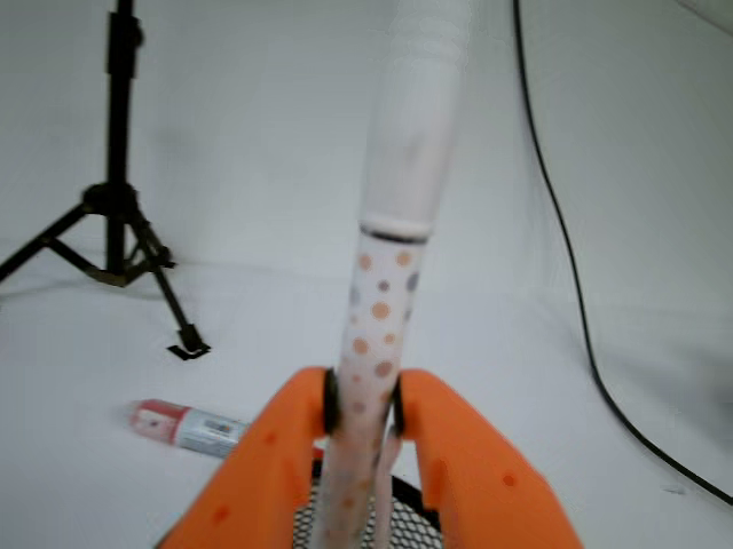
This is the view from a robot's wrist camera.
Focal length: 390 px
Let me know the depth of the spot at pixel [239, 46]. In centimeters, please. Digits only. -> 37.3
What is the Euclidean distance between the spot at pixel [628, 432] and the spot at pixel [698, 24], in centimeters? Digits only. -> 51.8
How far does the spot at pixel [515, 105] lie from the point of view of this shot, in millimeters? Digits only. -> 470
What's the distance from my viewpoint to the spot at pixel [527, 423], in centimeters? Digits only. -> 33.2
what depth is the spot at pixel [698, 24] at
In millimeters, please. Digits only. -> 486
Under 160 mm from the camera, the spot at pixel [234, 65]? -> Nope
